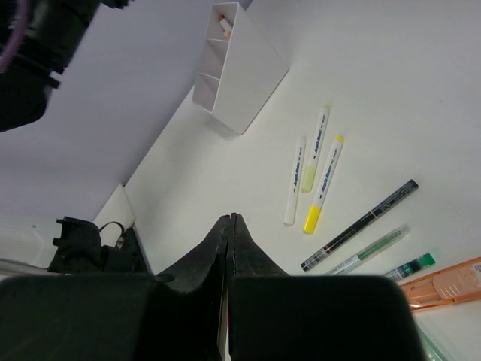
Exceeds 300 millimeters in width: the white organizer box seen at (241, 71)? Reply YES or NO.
NO

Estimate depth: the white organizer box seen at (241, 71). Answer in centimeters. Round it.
~44 centimeters

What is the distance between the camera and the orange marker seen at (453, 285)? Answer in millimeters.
~219 millimeters

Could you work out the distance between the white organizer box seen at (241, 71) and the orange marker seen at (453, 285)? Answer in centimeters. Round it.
~37 centimeters

